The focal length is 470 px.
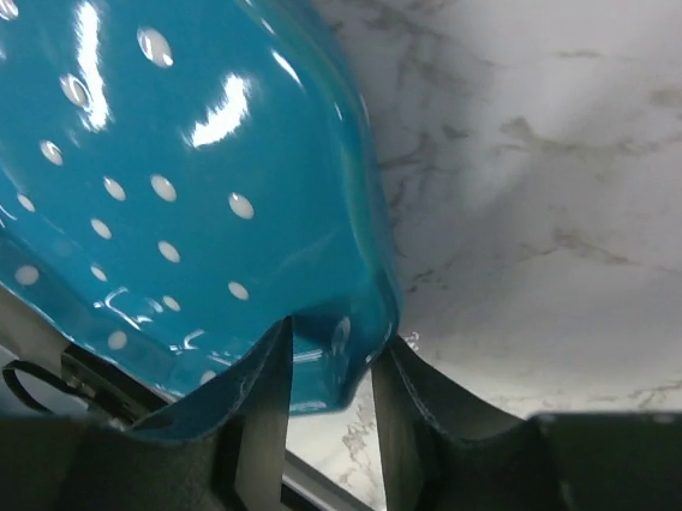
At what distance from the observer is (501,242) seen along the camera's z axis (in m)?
0.11

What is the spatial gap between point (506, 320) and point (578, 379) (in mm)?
27

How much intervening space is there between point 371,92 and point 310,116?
0.048 ft

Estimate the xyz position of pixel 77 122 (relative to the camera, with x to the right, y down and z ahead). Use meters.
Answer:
(-0.074, -0.037, 0.132)

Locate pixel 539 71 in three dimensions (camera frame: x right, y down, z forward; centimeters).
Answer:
(3.6, -3.3, 8.5)

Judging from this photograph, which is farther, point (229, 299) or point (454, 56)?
point (229, 299)

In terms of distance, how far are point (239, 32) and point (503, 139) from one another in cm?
5.6

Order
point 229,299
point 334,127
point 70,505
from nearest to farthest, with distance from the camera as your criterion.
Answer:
point 70,505, point 334,127, point 229,299

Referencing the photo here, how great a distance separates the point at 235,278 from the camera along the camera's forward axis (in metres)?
0.15

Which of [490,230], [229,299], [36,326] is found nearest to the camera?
[490,230]

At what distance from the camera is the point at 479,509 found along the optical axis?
5.0 cm

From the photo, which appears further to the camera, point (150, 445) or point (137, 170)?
point (137, 170)

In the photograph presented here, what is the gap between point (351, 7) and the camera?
0.300 feet

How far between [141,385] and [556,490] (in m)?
0.29

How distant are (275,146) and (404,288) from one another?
55 millimetres

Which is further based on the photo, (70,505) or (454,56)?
(454,56)

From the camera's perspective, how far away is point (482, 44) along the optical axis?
86 mm

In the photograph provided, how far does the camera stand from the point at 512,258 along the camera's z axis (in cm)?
11.3

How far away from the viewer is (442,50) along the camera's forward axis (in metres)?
0.09

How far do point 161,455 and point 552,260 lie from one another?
9.5 centimetres

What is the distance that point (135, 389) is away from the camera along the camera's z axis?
28.3 cm

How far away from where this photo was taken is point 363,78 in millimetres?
99

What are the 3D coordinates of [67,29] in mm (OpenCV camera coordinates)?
(-64, -53, 111)
